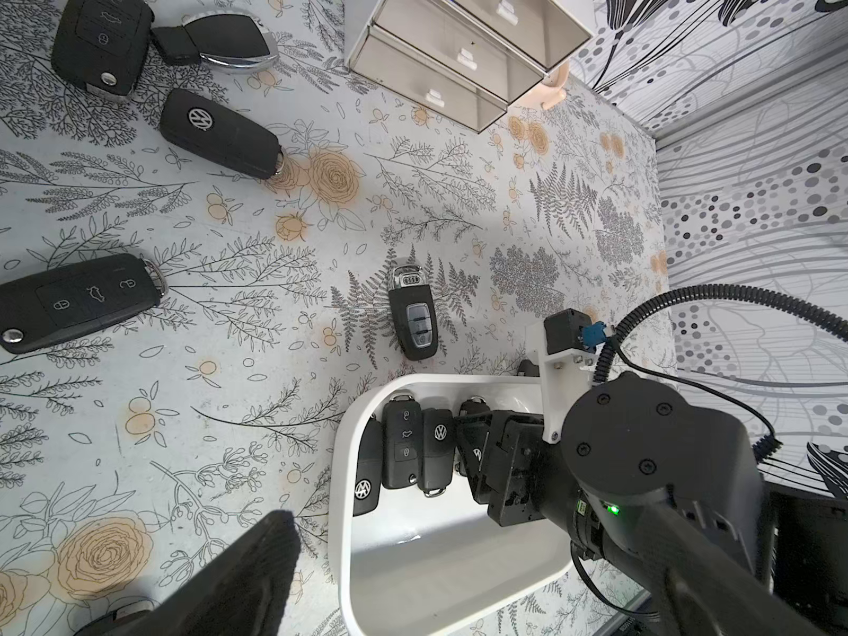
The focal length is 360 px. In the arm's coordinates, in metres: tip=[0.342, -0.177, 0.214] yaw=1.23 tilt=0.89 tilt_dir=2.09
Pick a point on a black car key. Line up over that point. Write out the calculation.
Black car key: at (62, 303)
Where the gripper would land: (281, 437)
Gap right in the image ≈ -0.111 m
Gap up in the image ≈ 0.073 m
Image right, in the arm's axes = (cos(yaw), sin(yaw)) = (cos(1.23), sin(1.23)) = (0.334, 0.942)
Image up, in the arm's axes = (-sin(yaw), cos(yaw)) = (-0.942, 0.334)
Move = gap right * image right + gap up * image up = -0.111 * (0.334, 0.942) + 0.073 * (-0.942, 0.334) = (-0.106, -0.080) m
New position = tip + move = (0.342, -0.177) + (-0.106, -0.080) = (0.236, -0.257) m
Length of the move = sqrt((-0.106)^2 + (-0.080)^2) = 0.133 m
Lined up to begin with (within 0.02 m)? 0.133 >= 0.02, so no
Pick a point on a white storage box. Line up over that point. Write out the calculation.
White storage box: at (430, 566)
Where the gripper would land: (281, 437)
Gap right in the image ≈ 0.123 m
Gap up in the image ≈ -0.109 m
Image right, in the arm's axes = (cos(yaw), sin(yaw)) = (cos(1.23), sin(1.23)) = (0.334, 0.942)
Image up, in the arm's axes = (-sin(yaw), cos(yaw)) = (-0.942, 0.334)
Move = gap right * image right + gap up * image up = 0.123 * (0.334, 0.942) + (-0.109) * (-0.942, 0.334) = (0.144, 0.079) m
New position = tip + move = (0.342, -0.177) + (0.144, 0.079) = (0.486, -0.098) m
Length of the move = sqrt(0.144^2 + 0.079^2) = 0.164 m
Lined up to begin with (within 0.02 m)? 0.164 >= 0.02, so no
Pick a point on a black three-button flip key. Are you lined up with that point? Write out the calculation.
Black three-button flip key: at (369, 451)
Where the gripper would land: (281, 437)
Gap right in the image ≈ 0.058 m
Gap up in the image ≈ -0.013 m
Image right, in the arm's axes = (cos(yaw), sin(yaw)) = (cos(1.23), sin(1.23)) = (0.334, 0.942)
Image up, in the arm's axes = (-sin(yaw), cos(yaw)) = (-0.942, 0.334)
Move = gap right * image right + gap up * image up = 0.058 * (0.334, 0.942) + (-0.013) * (-0.942, 0.334) = (0.032, 0.050) m
New position = tip + move = (0.342, -0.177) + (0.032, 0.050) = (0.374, -0.127) m
Length of the move = sqrt(0.032^2 + 0.050^2) = 0.059 m
Lined up (within 0.02 m)? 0.059 >= 0.02, so no
